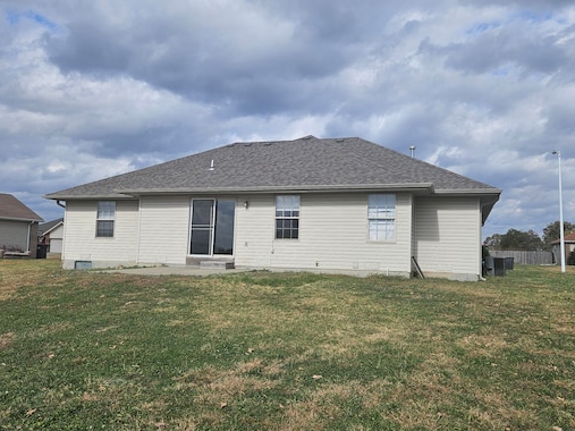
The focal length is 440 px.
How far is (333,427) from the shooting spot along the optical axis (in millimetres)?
3233

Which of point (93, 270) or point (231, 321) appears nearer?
point (231, 321)

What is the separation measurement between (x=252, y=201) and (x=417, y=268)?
5701 millimetres

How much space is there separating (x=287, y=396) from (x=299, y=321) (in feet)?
9.83

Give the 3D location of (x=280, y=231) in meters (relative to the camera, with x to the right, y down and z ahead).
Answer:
(-0.20, 0.53, 14.20)

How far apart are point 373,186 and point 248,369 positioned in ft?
29.8

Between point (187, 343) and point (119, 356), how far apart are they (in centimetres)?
84

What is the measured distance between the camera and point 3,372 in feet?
15.1

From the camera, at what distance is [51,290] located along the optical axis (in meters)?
9.66

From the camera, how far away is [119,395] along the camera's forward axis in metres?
3.94

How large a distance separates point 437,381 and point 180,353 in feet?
9.49

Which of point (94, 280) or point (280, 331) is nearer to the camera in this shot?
point (280, 331)

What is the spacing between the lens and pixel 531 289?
34.0 feet

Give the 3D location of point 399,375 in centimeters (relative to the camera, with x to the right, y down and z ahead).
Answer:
(112, 160, 430)

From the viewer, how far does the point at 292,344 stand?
18.2 ft

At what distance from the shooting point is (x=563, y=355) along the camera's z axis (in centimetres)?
493

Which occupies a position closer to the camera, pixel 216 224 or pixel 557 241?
pixel 216 224

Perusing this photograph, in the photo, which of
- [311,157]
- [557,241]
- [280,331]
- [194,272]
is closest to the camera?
[280,331]

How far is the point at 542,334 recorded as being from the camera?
231 inches

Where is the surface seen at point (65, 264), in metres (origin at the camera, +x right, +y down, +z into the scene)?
(-8.42, 1.89, 17.25)

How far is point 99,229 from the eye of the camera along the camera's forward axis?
1701cm

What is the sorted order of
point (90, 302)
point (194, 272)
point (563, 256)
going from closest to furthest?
1. point (90, 302)
2. point (194, 272)
3. point (563, 256)

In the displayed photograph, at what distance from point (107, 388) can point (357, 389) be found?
2299 millimetres
